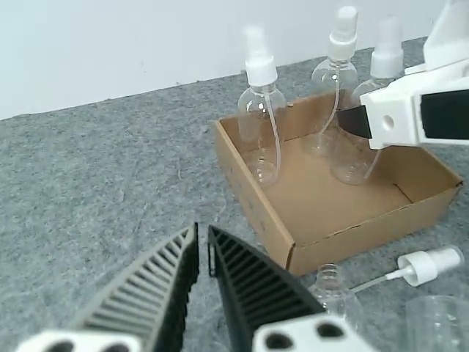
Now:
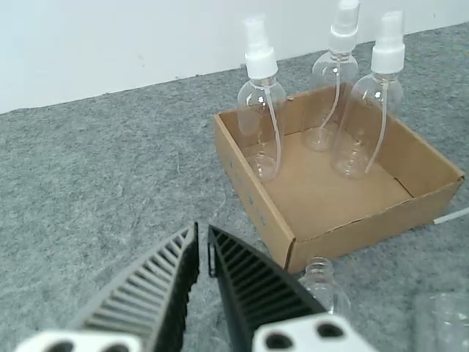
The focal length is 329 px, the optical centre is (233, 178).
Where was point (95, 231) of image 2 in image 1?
[97, 236]
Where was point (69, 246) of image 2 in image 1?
[70, 251]
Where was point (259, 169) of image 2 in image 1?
[259, 175]
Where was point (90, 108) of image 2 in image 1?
[92, 113]
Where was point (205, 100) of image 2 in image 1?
[206, 105]
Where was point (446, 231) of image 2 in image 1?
[445, 236]
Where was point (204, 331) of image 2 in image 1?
[204, 336]
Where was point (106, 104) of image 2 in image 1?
[108, 110]
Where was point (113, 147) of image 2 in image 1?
[114, 152]
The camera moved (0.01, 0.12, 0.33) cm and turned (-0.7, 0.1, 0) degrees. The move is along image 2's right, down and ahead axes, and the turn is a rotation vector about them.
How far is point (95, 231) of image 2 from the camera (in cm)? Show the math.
In image 1: (97, 236)
Lens distortion: small
Corrected for the turn = (97, 236) rotated by (0.7, -0.1, 0) degrees = (97, 232)
Disparity in x = 97 - 95 = 2 px, too small to triangulate
Depth by eye ≈ 35.7 cm
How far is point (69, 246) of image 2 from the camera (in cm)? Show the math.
In image 1: (70, 251)
Lens distortion: small
Corrected for the turn = (70, 251) rotated by (0.7, -0.1, 0) degrees = (70, 247)
Disparity in x = 70 - 69 = 1 px, too small to triangulate
Depth by eye ≈ 34.6 cm
